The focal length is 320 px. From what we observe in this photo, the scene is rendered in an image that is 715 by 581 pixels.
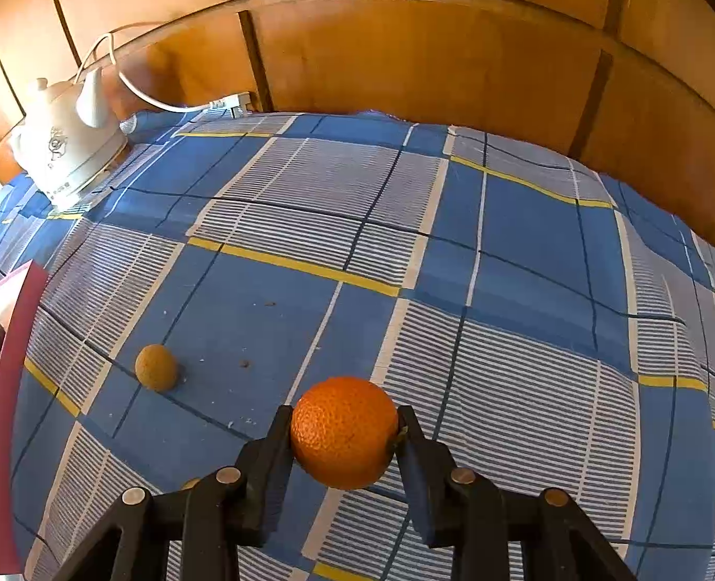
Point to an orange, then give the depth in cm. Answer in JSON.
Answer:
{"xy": [345, 431], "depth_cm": 9.0}

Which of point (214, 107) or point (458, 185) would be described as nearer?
point (458, 185)

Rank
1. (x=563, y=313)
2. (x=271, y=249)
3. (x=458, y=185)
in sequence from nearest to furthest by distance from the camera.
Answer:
1. (x=563, y=313)
2. (x=271, y=249)
3. (x=458, y=185)

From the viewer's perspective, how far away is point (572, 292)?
7.39 inches

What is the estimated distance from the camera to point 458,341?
0.564 feet

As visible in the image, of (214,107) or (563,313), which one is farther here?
(214,107)

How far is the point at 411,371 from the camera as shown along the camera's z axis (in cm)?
16.3

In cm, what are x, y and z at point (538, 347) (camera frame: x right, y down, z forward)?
(10.7, 3.1, 16.7)

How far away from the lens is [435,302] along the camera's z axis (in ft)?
0.61

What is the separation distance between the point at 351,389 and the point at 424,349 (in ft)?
0.26

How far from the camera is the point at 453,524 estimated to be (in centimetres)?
6.1

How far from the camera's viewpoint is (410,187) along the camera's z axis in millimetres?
245

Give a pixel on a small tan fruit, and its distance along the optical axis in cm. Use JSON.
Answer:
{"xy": [156, 367], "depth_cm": 15.0}

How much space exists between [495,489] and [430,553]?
8.0 cm

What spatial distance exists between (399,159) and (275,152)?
11.8cm

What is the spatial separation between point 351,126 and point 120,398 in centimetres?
31.2

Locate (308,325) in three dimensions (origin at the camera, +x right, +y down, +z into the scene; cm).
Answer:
(-2.8, 2.0, 18.2)

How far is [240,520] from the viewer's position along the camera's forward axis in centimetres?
5.8

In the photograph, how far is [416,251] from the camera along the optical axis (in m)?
0.21
